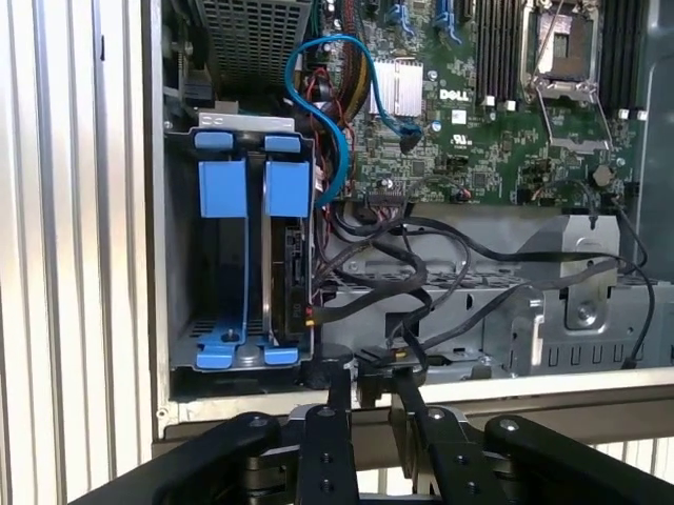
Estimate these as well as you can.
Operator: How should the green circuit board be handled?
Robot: gently, by its edges
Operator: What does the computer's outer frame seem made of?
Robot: metal
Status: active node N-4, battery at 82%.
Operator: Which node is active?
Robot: N-4
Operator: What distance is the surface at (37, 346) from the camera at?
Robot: roughly 0.318 m
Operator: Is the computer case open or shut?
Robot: open
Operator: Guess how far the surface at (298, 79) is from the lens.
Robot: roughly 0.302 m
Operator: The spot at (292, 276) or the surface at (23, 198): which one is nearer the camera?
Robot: the spot at (292, 276)
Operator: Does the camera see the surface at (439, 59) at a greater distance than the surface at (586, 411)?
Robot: yes
